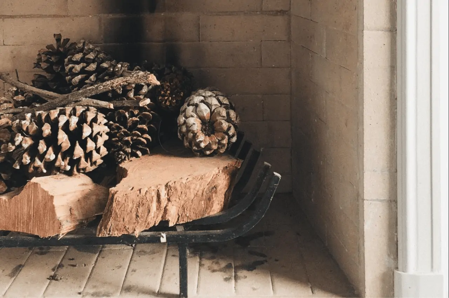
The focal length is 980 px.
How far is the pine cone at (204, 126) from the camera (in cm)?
201.2
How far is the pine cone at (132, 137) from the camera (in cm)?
202.0
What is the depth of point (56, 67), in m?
2.135
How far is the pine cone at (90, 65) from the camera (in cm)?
210.0
